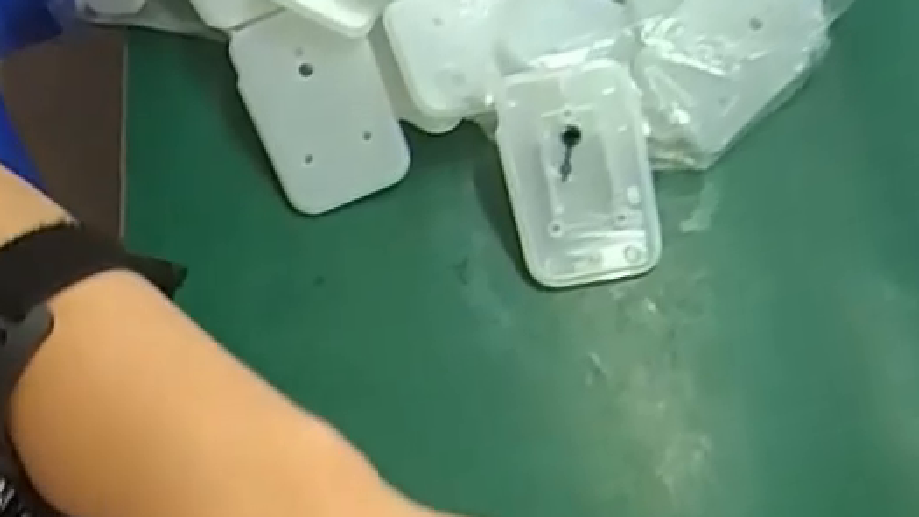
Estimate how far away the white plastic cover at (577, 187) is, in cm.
31.9
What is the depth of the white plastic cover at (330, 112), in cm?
33.8
